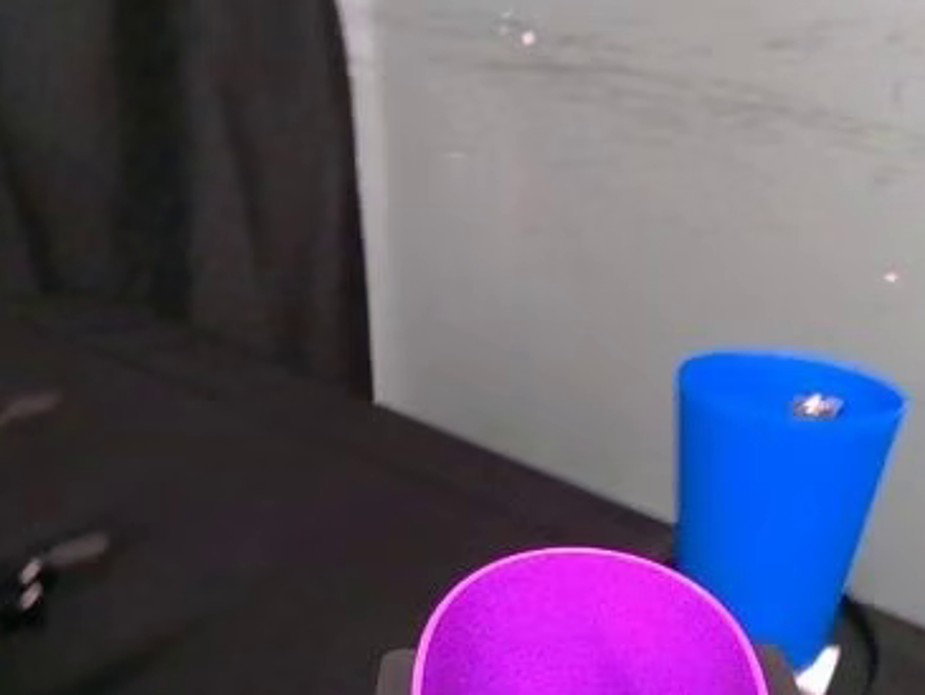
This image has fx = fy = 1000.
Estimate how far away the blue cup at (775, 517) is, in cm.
26.6
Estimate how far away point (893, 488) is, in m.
0.767
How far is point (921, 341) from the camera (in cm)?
70.7
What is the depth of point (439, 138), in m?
0.922
